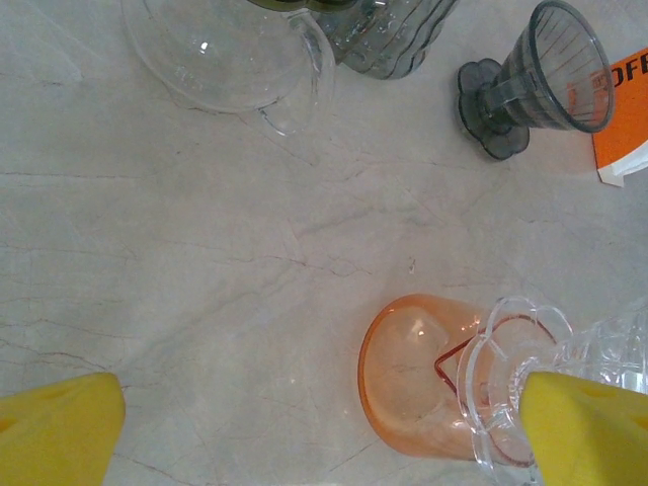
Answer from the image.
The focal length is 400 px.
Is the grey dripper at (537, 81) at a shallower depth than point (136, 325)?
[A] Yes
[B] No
B
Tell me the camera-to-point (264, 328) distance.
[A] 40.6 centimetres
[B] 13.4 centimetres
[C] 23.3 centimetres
C
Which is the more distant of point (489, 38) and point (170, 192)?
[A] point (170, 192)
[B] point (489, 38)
B
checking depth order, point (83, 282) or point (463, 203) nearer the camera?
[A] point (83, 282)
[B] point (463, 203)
A
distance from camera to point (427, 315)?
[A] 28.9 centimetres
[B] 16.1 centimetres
A
